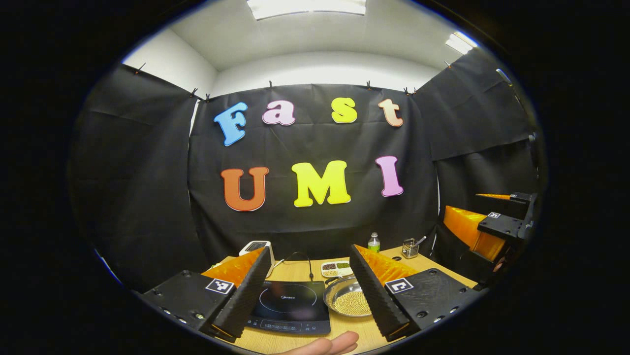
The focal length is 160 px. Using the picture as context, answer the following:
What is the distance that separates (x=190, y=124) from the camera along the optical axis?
0.833 metres

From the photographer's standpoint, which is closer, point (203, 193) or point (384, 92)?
point (203, 193)

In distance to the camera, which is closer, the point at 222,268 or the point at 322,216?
the point at 222,268

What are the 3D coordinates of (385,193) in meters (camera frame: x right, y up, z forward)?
(0.452, -0.093, 0.902)

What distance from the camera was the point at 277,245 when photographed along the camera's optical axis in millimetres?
847

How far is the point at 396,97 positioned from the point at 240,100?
4.030 ft

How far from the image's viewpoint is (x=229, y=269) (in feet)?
0.288

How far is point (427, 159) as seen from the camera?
872 mm

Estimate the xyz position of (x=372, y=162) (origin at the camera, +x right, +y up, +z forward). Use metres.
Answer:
(0.379, 0.125, 0.939)

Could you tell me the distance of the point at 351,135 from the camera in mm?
962

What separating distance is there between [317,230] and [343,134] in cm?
69.1

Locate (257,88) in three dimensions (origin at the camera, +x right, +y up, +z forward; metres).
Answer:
(-0.447, 0.831, 1.004)

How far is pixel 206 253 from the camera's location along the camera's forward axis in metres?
0.753

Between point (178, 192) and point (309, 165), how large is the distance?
33.56 inches

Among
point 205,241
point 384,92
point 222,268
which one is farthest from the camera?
point 384,92

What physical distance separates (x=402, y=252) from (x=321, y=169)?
714 millimetres

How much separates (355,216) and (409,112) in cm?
96.8

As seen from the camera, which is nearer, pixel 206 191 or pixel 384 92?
pixel 206 191

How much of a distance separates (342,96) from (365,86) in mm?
269

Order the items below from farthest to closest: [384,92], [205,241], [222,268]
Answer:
1. [384,92]
2. [205,241]
3. [222,268]

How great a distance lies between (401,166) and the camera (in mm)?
904

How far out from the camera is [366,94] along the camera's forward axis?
1.001m

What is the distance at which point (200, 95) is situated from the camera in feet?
2.982
